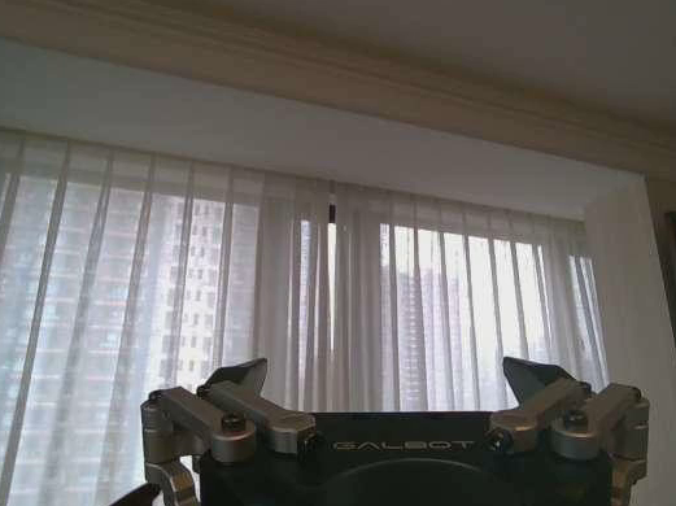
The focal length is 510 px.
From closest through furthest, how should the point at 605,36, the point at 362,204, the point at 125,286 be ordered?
the point at 605,36
the point at 125,286
the point at 362,204

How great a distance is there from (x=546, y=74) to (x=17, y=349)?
2524 millimetres

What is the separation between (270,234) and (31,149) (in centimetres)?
118.2

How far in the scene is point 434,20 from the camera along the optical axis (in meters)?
1.842

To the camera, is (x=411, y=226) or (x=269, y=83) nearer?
(x=269, y=83)

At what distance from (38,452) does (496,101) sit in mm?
2421

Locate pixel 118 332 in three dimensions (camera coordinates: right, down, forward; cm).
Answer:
(-98.3, 35.9, 234.2)

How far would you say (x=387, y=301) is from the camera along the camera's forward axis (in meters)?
2.873

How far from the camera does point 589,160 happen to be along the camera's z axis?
2367mm

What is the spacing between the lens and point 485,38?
192.4cm

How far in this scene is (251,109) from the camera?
204.1cm

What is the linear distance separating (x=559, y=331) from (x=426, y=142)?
1.731m

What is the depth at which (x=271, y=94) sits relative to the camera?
191.6 cm

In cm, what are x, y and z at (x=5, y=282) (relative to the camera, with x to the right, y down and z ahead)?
(-143.2, 12.6, 226.2)

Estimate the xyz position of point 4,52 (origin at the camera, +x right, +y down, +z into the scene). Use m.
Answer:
(-1.102, -0.664, 1.730)

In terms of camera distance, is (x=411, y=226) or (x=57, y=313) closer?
(x=57, y=313)

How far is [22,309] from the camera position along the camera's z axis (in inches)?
88.67

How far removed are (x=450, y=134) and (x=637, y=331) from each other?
136.4cm

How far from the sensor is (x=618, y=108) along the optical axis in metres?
2.358

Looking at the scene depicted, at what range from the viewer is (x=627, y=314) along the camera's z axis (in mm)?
2508

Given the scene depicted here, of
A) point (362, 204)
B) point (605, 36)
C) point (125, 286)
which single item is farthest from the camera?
point (362, 204)

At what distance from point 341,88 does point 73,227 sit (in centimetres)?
140.5
